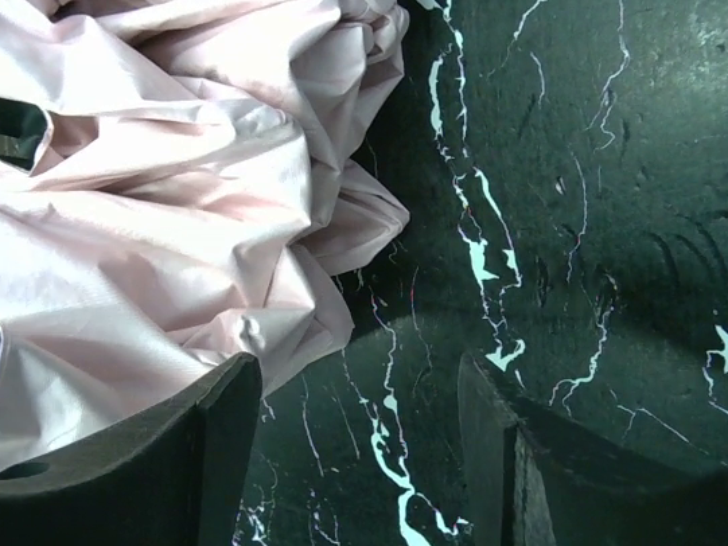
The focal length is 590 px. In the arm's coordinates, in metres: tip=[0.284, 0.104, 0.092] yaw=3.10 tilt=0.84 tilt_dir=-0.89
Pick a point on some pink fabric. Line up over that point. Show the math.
Pink fabric: pixel (146, 256)
Where the gripper would land: (495, 294)
Offset right in the image: about -0.071 m
Offset up in the image: about 0.021 m
Image right, in the arm's axes = (cos(yaw), sin(yaw)) = (cos(3.10), sin(3.10)) = (-0.999, 0.042)
Image up, in the arm's axes = (-sin(yaw), cos(yaw)) = (-0.042, -0.999)
Move = offset right * image right + offset up * image up = -0.071 * (-0.999, 0.042) + 0.021 * (-0.042, -0.999) = (0.070, -0.024) m
Target = tip + move = (0.284, 0.104) + (0.070, -0.024) = (0.354, 0.080) m
Length of the move = sqrt(0.070^2 + (-0.024)^2) = 0.074 m
Lined up before moving (within 0.02 m)? 0.074 >= 0.02, so no
